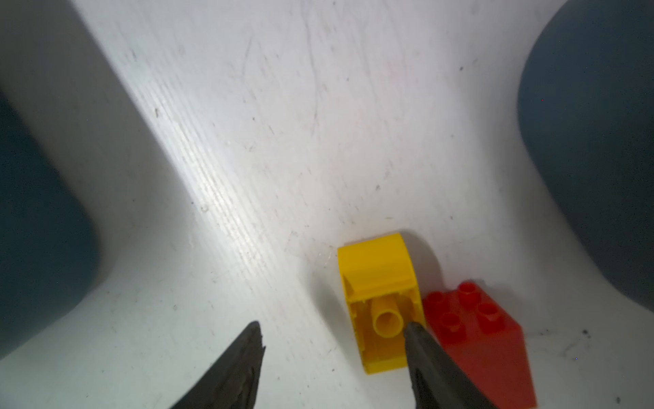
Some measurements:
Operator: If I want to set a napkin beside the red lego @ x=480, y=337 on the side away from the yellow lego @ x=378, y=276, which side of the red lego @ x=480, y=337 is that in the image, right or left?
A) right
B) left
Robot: A)
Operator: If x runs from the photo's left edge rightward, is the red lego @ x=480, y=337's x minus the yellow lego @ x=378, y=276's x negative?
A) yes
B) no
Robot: B)
